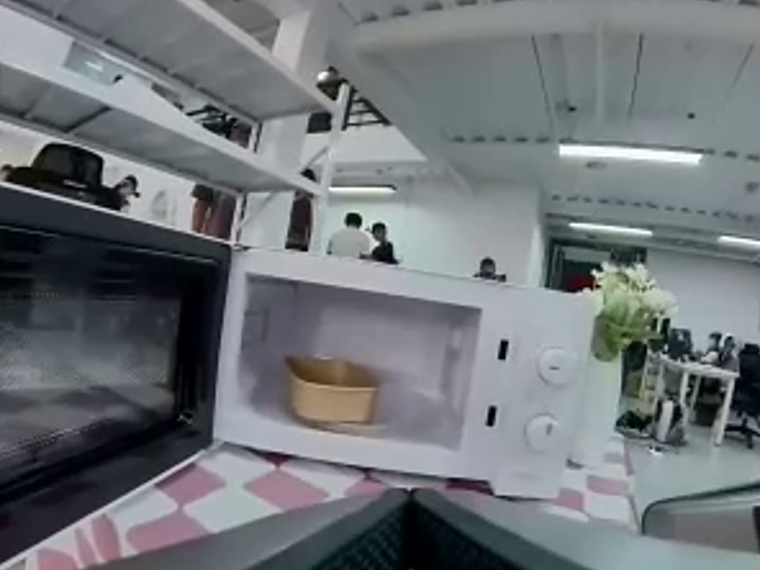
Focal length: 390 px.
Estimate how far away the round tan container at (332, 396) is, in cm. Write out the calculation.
Actual span ≈ 11.0 cm
Opposite edges: (288, 390), (378, 390)
Apparent span = 378 − 288 = 90 px
Distance from the camera = focal length × actual span ÷ apparent span = 390 × 11.0 ÷ 90 = 47.7 cm
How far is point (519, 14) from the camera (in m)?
1.976
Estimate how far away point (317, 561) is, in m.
0.065
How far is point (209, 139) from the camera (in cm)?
120.6
